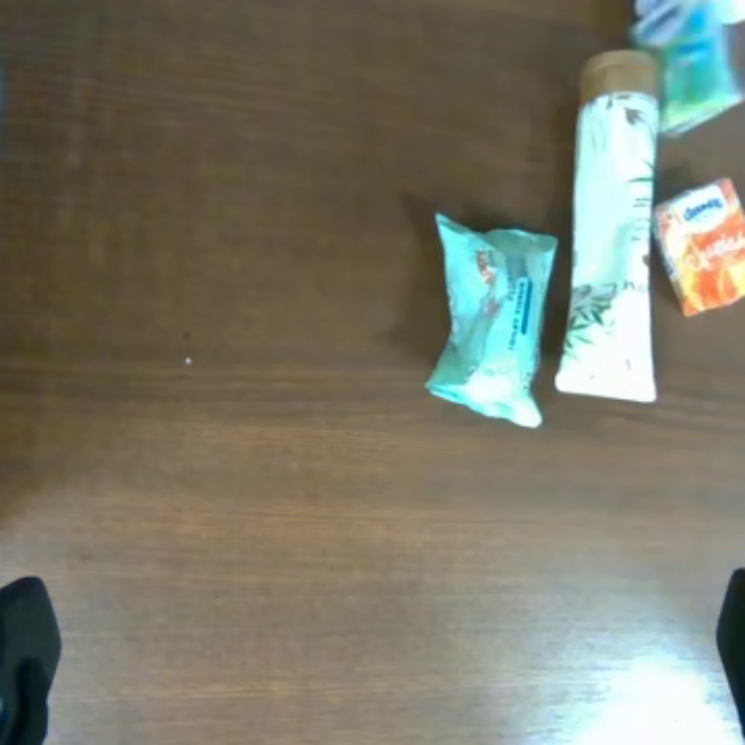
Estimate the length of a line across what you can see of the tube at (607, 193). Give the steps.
True span ≈ 21.1 cm
Endpoints: (606, 395), (608, 52)
Apparent span = √((608 − 606)² + (395 − 52)²) = 343 px
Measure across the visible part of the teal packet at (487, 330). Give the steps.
True span ≈ 11.0 cm
Endpoints: (481, 412), (496, 231)
Apparent span = √((496 − 481)² + (412 − 231)²) = 182 px
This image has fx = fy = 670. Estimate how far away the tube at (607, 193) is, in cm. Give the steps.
Depth = focal length × true span ÷ apparent span = 670 × 21.1 ÷ 343 = 41.2 cm
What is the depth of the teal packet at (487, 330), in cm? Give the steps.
Depth = focal length × true span ÷ apparent span = 670 × 11.0 ÷ 182 = 40.5 cm
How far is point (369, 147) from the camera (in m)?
0.428
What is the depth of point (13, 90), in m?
0.399
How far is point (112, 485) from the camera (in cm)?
40.0
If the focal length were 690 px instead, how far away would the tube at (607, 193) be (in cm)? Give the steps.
Depth = focal length × true span ÷ apparent span = 690 × 21.1 ÷ 343 = 42.4 cm
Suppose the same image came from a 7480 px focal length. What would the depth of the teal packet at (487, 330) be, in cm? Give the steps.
Depth = focal length × true span ÷ apparent span = 7480 × 11.0 ÷ 182 = 452.1 cm
